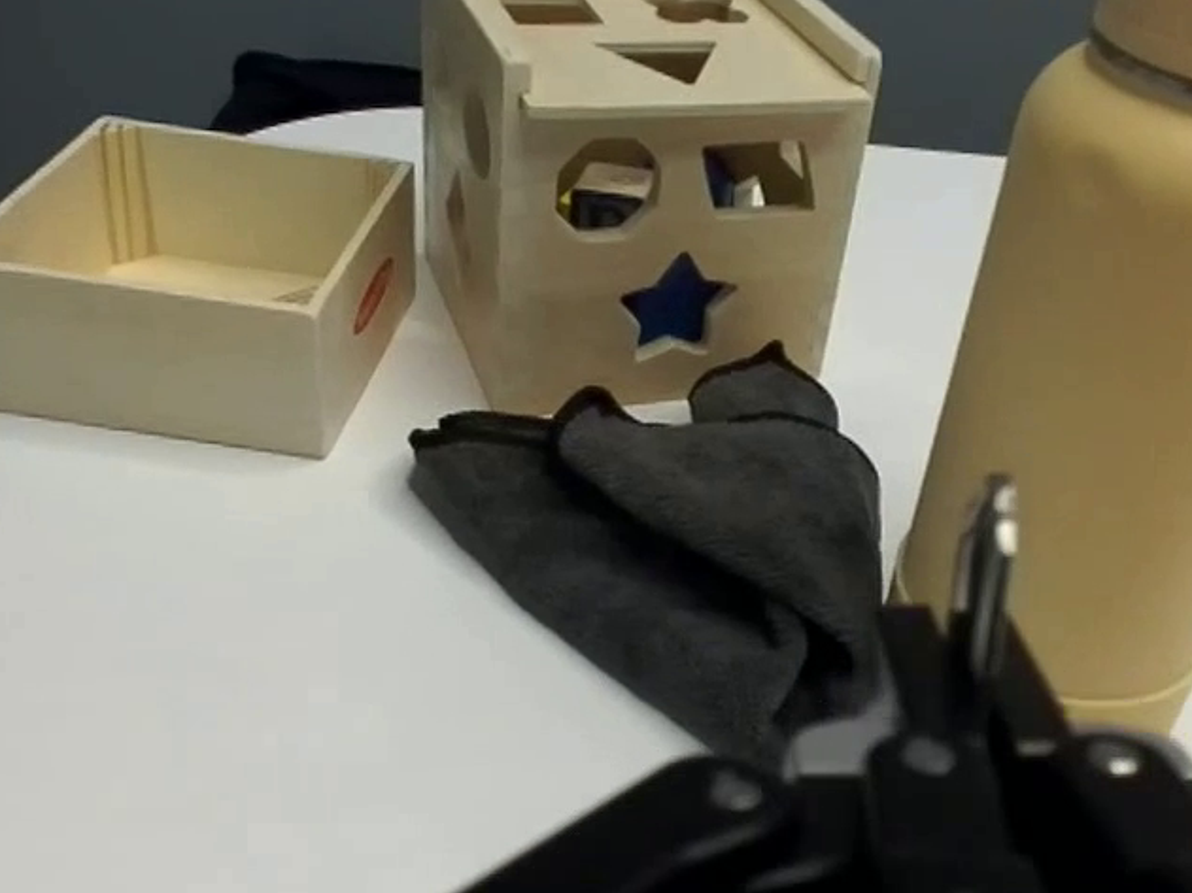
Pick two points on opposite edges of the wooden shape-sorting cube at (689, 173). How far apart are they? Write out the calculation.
True size ≈ 18.1 cm
Endpoints: (424, 173), (858, 173)
Size in the image = 858 − 424 = 434 px
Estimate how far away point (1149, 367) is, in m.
0.32
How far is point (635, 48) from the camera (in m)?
0.51
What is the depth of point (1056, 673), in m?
0.38
